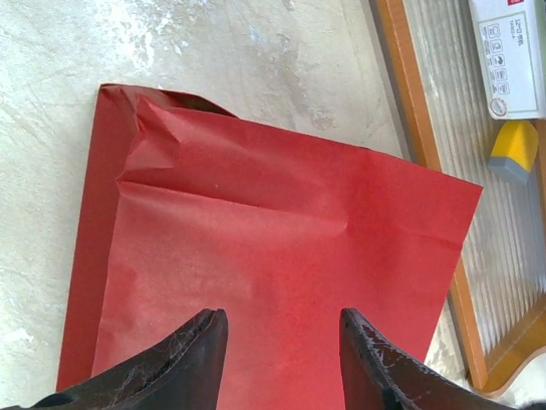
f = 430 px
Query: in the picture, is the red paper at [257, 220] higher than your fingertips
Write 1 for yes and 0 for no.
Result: 1
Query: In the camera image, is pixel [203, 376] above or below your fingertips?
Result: below
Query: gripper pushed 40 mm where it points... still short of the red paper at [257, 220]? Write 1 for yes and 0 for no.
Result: 1
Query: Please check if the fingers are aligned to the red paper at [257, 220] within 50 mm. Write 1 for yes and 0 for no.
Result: 1
